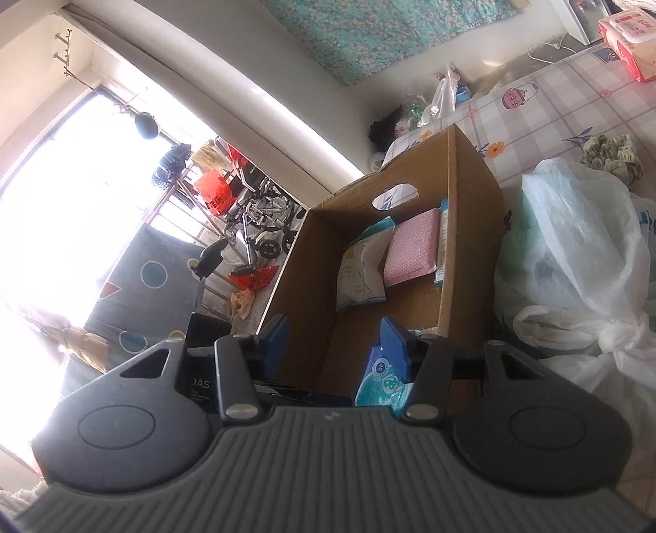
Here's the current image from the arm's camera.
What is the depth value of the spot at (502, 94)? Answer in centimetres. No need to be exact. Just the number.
46
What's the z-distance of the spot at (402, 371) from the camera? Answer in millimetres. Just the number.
93
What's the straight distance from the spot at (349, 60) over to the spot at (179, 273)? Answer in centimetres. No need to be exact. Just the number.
190
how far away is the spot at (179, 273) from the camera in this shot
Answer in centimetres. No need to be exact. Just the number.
214
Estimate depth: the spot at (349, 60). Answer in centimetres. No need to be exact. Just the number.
158
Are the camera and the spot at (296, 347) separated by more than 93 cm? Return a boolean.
false
